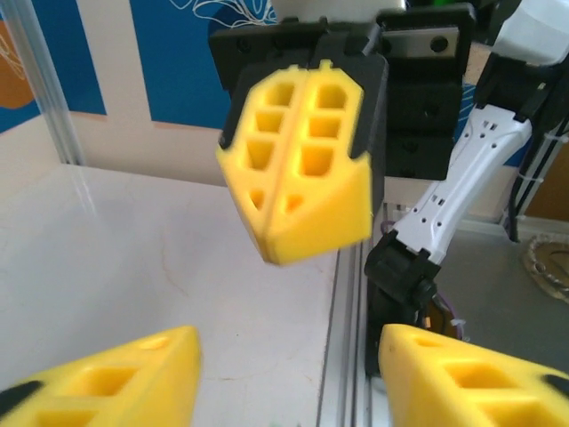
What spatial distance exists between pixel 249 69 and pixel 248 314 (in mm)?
451

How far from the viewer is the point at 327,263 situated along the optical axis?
61.8 centimetres

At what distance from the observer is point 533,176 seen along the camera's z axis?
651mm

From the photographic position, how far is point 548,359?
1.588ft

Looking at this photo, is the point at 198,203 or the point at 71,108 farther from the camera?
the point at 71,108

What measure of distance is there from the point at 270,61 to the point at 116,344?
477mm

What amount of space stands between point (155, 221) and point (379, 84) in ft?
2.153

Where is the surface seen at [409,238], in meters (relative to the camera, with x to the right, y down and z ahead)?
(0.154, 0.032, 0.433)

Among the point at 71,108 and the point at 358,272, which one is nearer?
the point at 358,272

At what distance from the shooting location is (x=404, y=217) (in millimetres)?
447

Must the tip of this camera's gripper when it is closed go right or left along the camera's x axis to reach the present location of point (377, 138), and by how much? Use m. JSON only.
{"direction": "right", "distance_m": 0.027}

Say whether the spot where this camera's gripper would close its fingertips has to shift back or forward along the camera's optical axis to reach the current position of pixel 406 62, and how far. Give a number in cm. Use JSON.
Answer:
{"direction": "forward", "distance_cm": 3.9}

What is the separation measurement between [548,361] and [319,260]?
35.8 centimetres

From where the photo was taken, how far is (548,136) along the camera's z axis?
23.76 inches

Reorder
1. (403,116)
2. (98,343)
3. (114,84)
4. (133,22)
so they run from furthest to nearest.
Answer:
(114,84)
(133,22)
(98,343)
(403,116)

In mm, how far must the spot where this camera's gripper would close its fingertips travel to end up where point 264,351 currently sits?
415

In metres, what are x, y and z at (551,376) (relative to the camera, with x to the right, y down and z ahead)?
(0.049, 0.030, 0.064)

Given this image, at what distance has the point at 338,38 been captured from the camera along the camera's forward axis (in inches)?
4.74

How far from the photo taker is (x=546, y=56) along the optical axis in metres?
0.334

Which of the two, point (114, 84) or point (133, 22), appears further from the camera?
point (114, 84)

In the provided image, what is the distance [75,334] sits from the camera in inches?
19.14

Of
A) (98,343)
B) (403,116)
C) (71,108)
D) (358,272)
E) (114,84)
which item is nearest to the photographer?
(403,116)

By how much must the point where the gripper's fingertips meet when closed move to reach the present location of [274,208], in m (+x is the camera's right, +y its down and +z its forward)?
(-0.005, -0.036, 0.006)

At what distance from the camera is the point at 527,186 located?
2.176 ft

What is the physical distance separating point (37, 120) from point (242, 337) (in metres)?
0.687

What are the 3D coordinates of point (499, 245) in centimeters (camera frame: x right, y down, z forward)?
(41.7, 6.4, 67.4)

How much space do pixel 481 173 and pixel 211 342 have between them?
0.410 m
